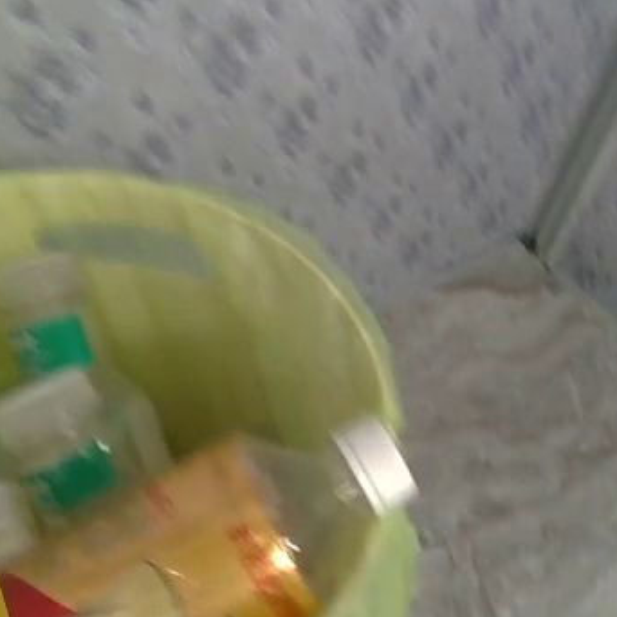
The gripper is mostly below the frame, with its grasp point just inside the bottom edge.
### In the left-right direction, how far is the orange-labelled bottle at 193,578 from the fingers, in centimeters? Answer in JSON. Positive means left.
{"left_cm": 4.7}

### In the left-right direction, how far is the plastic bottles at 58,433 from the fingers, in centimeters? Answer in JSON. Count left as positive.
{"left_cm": 11.3}

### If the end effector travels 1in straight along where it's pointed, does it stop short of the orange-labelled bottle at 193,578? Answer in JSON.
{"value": true}

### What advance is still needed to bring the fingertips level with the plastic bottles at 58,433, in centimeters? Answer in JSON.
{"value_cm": 15.8}

